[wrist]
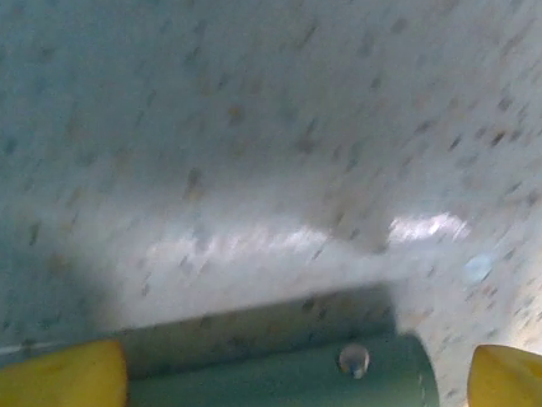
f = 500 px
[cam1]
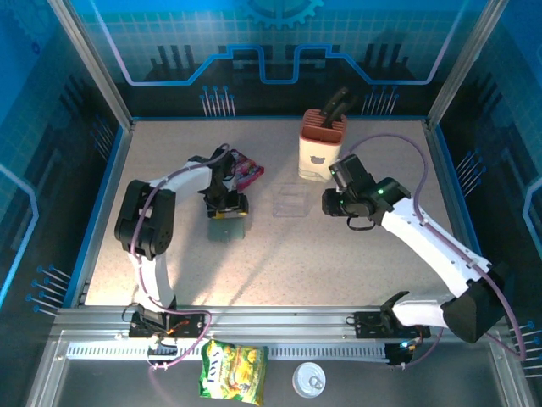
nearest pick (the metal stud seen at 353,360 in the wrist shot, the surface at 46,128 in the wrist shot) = surface at 46,128 in the wrist shot
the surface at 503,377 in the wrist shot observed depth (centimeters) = 7.9
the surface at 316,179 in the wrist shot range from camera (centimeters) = 9.4
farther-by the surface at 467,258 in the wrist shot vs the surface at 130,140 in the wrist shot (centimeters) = 2.7
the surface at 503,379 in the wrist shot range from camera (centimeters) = 7.9
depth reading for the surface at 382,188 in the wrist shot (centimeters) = 9.8
